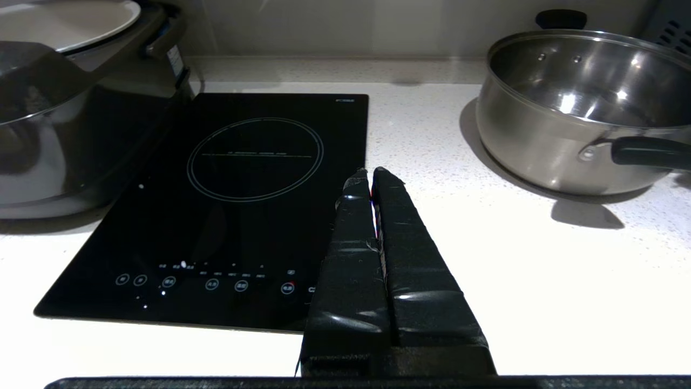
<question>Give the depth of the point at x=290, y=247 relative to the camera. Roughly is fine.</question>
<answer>Around 38 cm</answer>
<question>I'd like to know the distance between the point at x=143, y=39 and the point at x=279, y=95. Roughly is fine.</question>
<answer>Around 23 cm</answer>
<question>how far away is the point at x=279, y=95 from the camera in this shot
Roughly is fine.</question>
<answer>Around 61 cm</answer>
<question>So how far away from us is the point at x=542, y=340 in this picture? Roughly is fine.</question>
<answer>Around 32 cm</answer>
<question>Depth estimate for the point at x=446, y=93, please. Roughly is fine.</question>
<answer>Around 61 cm</answer>
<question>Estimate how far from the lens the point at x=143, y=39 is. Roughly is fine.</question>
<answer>Around 43 cm</answer>
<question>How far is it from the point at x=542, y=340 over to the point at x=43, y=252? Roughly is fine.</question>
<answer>Around 53 cm</answer>
